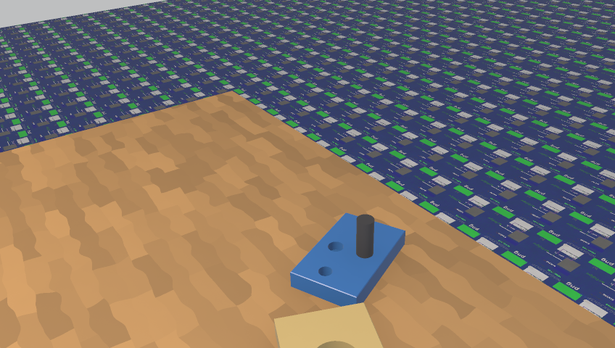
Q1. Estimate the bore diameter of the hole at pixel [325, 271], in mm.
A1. 10 millimeters

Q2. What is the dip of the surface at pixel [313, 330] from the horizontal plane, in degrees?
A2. 0 deg

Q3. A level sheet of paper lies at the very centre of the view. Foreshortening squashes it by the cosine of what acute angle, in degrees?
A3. 60 deg

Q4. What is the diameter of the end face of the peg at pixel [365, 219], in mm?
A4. 13 millimeters

